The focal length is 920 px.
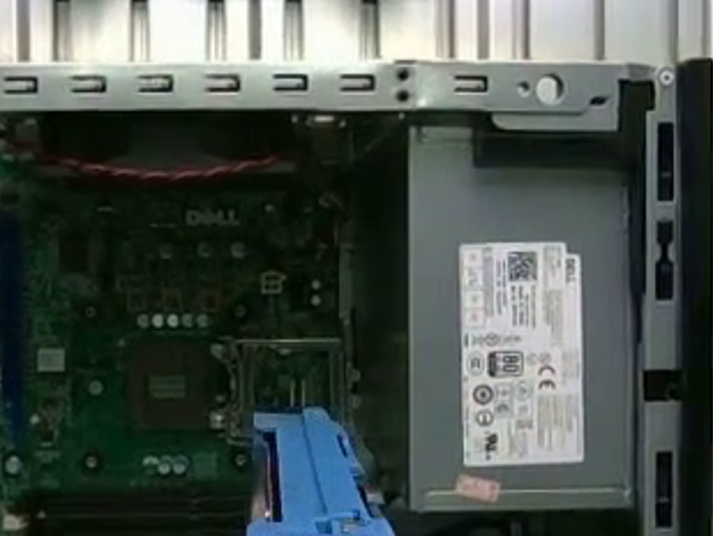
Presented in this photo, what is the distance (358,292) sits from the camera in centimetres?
44.4

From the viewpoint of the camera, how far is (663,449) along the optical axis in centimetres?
32.3

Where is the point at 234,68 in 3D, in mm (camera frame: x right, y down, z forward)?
(-40, -65, 297)

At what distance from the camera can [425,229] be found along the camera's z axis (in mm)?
322

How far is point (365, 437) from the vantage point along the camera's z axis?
422 mm

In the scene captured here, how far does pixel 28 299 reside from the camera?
0.439 meters

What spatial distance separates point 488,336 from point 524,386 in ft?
0.073

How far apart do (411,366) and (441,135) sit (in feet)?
0.265

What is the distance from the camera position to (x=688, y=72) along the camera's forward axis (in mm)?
319

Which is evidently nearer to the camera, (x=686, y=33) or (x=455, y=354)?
(x=455, y=354)

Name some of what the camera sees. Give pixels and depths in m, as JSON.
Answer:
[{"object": "green motherboard", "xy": [148, 375], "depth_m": 0.447}]

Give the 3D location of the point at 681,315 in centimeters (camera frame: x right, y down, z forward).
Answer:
(11.0, 1.6, 32.3)

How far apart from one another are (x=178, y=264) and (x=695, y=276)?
23.9 cm

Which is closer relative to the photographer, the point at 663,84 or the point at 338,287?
the point at 663,84

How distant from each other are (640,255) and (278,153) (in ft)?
0.425

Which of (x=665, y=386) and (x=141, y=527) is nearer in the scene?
(x=665, y=386)

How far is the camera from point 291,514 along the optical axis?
0.174m

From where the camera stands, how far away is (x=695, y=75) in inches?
12.54
